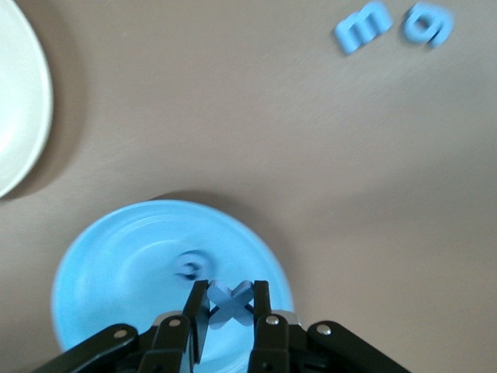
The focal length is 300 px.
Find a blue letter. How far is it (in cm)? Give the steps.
Pixel: (429, 22)
Edges: (406, 19), (451, 30)
Apparent size = sqrt((451 - 406)^2 + (30 - 19)^2) = 46 px
Actual size: about 3.5 cm
Distance = focal length * actual size / apparent size = 300 * 3.5 / 46 = 22.8 cm
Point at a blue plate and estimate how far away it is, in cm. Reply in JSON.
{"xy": [130, 270], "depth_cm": 26.3}
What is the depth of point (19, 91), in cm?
24.1
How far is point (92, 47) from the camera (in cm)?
24.3
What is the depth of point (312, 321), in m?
0.272
